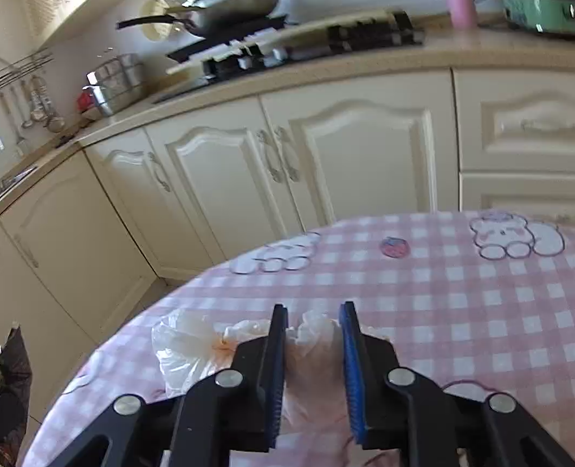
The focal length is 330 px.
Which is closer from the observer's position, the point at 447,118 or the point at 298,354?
the point at 298,354

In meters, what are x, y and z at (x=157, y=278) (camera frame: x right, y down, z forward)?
(-0.599, 0.205, 1.454)

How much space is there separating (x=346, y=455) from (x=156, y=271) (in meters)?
1.417

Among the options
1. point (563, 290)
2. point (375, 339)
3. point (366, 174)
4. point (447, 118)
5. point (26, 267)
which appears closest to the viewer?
point (375, 339)

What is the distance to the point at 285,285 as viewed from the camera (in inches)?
10.17

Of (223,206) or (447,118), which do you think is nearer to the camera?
(447,118)

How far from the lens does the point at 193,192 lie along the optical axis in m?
0.983

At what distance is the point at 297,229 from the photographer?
0.915 m

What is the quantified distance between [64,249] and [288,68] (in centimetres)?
99.0

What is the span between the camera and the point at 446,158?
0.614 m

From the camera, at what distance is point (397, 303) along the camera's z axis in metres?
0.212

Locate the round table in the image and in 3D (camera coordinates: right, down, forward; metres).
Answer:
[523, 301], at (0.152, 0.045, 0.174)

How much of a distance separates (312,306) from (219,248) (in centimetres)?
91.9

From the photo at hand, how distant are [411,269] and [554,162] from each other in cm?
55.0

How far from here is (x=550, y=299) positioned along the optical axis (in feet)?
0.544

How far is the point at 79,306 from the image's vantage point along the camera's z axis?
108.3 cm

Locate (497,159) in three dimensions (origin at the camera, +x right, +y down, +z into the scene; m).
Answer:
(0.419, -0.149, 0.565)

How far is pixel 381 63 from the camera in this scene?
0.543 meters
